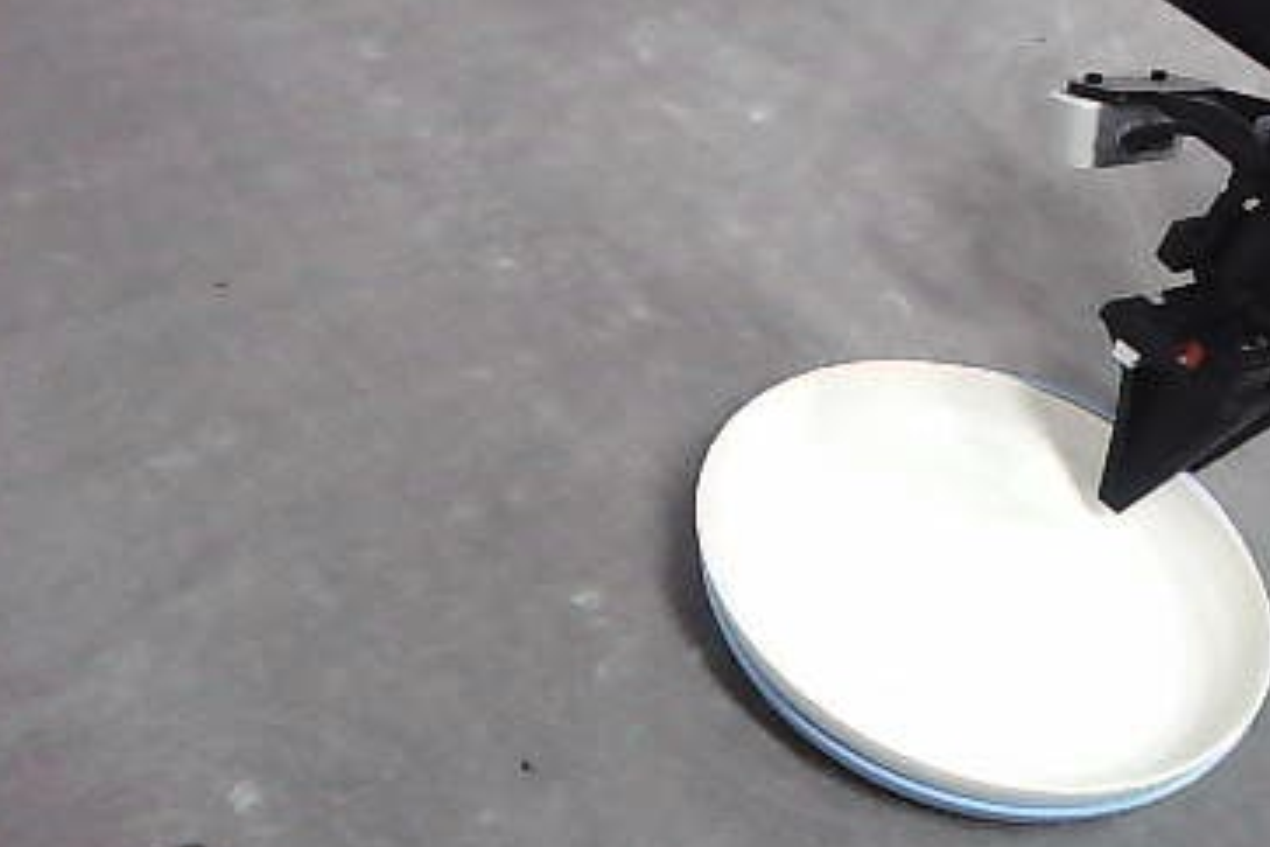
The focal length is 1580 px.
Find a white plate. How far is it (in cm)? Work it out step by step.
Position in the image: (1009, 649)
Endpoints: (705, 467), (1252, 719)
Span in the image = sqrt((1252 - 705)^2 + (719 - 467)^2) = 602 px
True span: about 19.8 cm
Distance = focal length * true span / span in the image = 1580 * 19.8 / 602 = 52.0 cm
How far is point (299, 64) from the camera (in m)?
0.702
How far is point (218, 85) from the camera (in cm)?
67.9
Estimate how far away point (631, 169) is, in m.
0.696
